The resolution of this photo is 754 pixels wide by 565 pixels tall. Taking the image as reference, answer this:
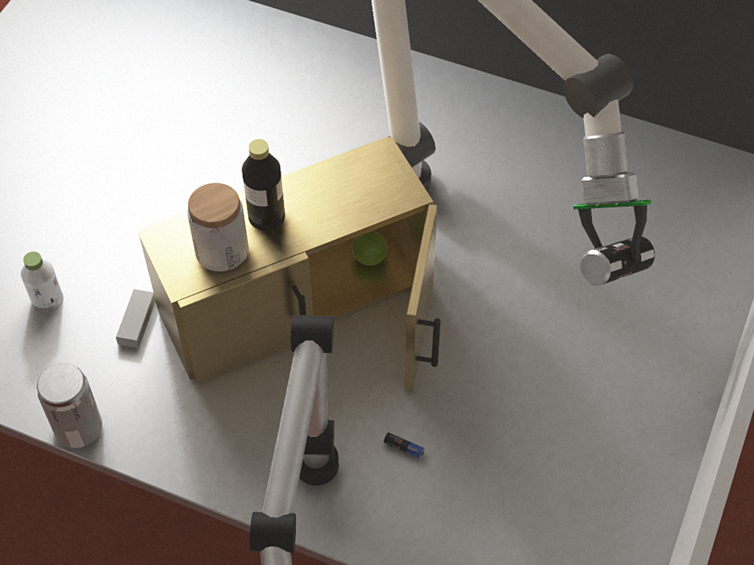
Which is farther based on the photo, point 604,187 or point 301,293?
point 301,293

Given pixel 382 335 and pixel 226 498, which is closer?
pixel 226 498

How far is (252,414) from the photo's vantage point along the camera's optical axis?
85.27 inches

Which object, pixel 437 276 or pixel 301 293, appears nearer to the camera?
pixel 301 293

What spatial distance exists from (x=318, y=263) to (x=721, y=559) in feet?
3.636

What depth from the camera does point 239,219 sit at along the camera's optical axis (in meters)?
1.967

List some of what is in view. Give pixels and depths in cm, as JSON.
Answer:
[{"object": "jar", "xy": [217, 226], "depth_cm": 194.8}, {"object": "bottle", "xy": [263, 187], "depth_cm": 199.8}]

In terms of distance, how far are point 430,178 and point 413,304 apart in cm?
45.6

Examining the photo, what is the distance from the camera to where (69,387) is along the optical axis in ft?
6.648

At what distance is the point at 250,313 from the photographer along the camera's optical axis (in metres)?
2.102

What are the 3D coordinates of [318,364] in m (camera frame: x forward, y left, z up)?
(1.895, 0.084, -0.118)

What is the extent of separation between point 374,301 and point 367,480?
33.4cm

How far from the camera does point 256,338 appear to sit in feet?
7.111

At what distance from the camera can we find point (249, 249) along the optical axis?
2.067 metres

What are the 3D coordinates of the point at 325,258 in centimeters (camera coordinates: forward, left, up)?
(232.4, 9.0, 4.2)

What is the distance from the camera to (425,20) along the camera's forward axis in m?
2.546

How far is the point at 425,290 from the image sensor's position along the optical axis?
2.137 meters

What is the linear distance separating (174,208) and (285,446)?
0.714m
